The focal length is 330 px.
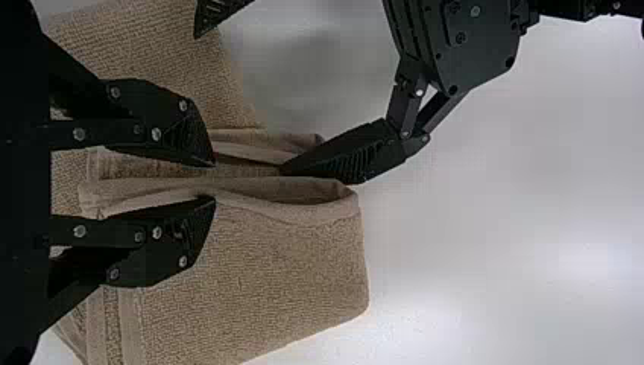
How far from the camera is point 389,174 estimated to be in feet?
0.960

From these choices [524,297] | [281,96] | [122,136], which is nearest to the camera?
[122,136]

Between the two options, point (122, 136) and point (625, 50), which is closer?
point (122, 136)

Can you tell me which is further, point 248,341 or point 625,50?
point 625,50

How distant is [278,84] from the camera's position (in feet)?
0.813

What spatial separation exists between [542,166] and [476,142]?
0.102 m

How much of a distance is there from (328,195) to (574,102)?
0.327 m

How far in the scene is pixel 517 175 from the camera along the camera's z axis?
0.350 metres

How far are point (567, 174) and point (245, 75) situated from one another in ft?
1.218

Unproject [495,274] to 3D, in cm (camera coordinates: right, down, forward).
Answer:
(18.3, 10.1, 35.5)

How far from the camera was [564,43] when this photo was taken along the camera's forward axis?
0.353 m

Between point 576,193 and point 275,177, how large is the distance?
370 mm

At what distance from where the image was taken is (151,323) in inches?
7.80

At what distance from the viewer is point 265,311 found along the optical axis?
0.730 feet

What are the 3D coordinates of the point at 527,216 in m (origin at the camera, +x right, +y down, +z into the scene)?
(0.222, 0.039, 0.363)

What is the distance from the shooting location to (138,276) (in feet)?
0.441

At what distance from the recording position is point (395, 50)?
280 mm
